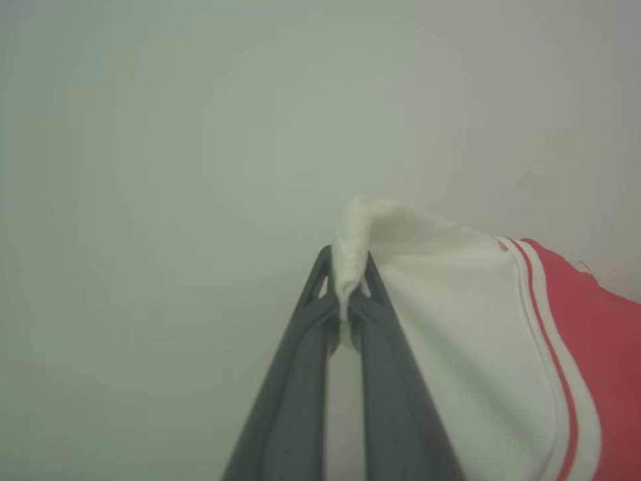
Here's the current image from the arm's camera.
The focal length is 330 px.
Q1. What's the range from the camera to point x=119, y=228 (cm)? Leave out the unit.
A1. 24.2

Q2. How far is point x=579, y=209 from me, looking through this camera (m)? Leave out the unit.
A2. 0.196

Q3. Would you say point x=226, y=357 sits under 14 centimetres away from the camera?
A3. no

